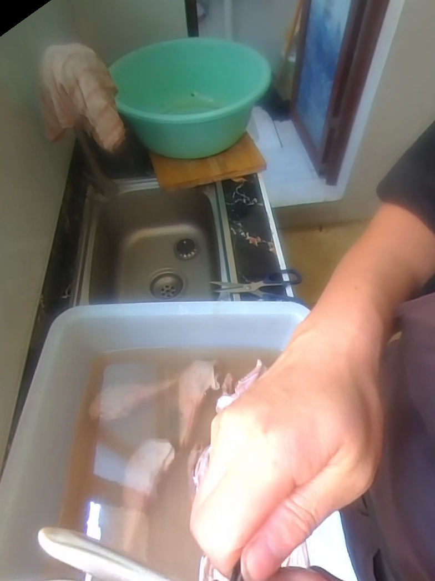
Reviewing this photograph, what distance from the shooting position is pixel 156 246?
1.03 metres

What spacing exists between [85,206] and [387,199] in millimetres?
765

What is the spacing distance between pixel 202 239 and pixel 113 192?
0.28 meters

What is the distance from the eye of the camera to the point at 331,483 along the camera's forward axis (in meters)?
0.15

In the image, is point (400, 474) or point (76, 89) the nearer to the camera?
point (400, 474)

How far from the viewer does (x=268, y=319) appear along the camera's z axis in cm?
53.5

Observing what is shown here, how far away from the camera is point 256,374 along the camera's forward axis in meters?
0.56

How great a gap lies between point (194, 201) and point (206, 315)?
0.52 m

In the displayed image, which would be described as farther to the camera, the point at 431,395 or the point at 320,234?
the point at 320,234

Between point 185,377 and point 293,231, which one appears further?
point 293,231

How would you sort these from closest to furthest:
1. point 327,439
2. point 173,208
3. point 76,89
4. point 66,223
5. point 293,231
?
point 327,439, point 76,89, point 66,223, point 173,208, point 293,231

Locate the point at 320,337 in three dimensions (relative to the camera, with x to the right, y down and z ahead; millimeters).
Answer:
(61, 28, 209)

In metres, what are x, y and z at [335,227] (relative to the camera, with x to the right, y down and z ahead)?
(0.659, -0.352, 1.985)

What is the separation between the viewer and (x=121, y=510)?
474 millimetres

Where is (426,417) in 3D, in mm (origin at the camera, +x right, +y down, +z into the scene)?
(124, 76, 211)

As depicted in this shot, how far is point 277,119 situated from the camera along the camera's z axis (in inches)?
89.38

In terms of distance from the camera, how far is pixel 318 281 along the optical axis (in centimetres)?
203.2

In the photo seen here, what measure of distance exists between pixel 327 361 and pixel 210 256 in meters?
0.89

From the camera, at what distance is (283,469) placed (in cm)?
14.4

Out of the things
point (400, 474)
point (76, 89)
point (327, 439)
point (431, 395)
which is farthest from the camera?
point (76, 89)

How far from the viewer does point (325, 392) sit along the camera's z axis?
0.553ft

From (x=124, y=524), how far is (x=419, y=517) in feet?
1.25

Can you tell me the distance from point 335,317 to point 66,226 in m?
0.71
